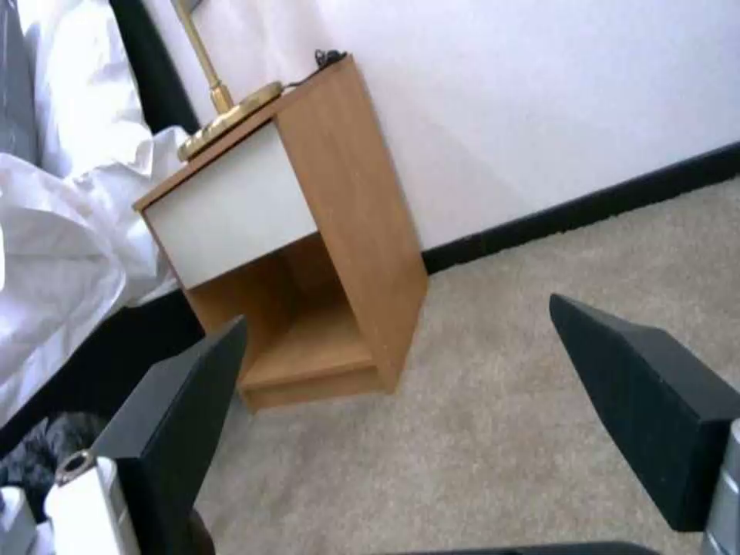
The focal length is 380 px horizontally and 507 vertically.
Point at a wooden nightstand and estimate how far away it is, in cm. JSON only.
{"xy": [347, 200], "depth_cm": 68.2}
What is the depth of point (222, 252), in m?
0.707
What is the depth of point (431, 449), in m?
0.573
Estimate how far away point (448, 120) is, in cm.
79.5
